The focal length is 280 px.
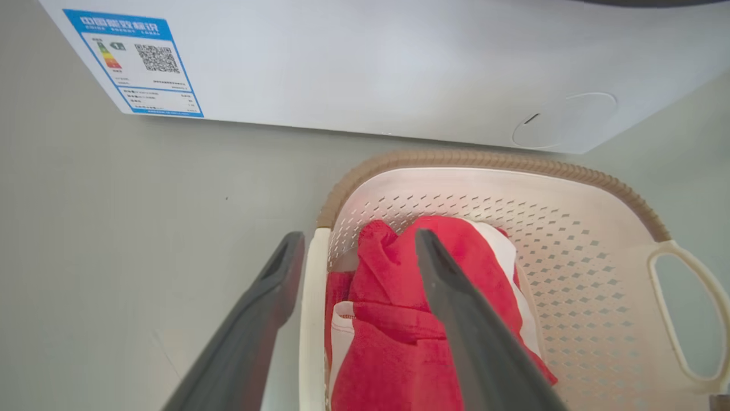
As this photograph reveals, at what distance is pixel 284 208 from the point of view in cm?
32.4

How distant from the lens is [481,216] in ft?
0.959

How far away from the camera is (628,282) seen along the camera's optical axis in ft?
0.797

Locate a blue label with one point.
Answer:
[134, 62]

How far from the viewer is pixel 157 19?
6.55 inches

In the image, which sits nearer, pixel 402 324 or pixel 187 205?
pixel 402 324

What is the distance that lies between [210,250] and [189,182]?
7.7cm

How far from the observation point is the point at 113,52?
184 mm

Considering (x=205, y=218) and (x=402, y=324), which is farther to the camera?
(x=205, y=218)

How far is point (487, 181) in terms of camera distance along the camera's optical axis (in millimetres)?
252

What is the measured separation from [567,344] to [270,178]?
0.376 metres

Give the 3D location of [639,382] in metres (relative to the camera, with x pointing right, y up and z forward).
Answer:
(0.249, -0.167, 0.228)

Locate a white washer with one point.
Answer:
[365,68]

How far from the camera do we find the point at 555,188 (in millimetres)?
261

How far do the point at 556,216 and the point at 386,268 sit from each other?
0.193m

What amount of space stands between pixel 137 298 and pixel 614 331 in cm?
47.0

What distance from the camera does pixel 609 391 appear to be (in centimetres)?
24.8

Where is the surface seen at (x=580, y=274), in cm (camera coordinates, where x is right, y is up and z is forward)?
(23.1, -8.2, 28.4)

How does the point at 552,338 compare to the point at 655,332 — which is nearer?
the point at 655,332
